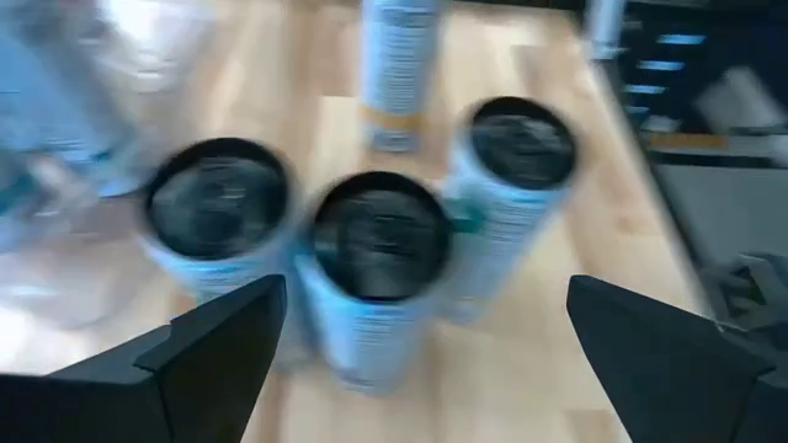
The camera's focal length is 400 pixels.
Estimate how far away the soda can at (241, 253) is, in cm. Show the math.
Actual size ≈ 4.6 cm
Edges: (155, 260), (293, 250)
Size in the image = sqrt((293 - 155)^2 + (260 - 250)^2) = 138 px
Depth = focal length * actual size / size in the image = 400 * 4.6 / 138 = 13.3 cm
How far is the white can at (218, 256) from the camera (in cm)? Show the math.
Actual size ≈ 4.5 cm
Edges: (157, 261), (293, 250)
Size in the image = sqrt((293 - 157)^2 + (261 - 250)^2) = 136 px
Depth = focal length * actual size / size in the image = 400 * 4.5 / 136 = 13.2 cm
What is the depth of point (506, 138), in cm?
17.3
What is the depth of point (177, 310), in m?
0.272
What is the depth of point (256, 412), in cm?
24.3
